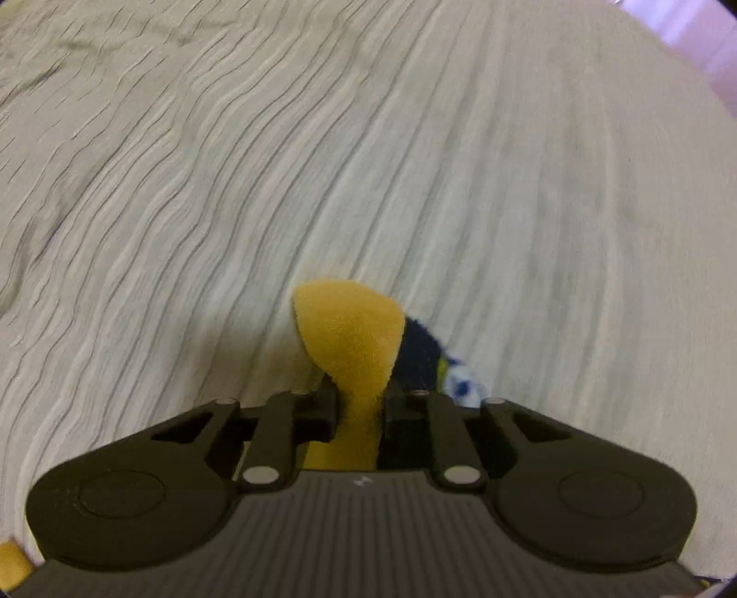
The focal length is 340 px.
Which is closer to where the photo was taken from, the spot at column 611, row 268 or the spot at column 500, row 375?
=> spot at column 500, row 375
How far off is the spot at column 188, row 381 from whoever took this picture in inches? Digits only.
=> 5.1
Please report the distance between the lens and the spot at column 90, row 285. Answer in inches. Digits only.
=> 5.1
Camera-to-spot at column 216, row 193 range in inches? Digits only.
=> 5.9
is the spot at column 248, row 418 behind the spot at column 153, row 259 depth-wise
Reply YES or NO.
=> NO
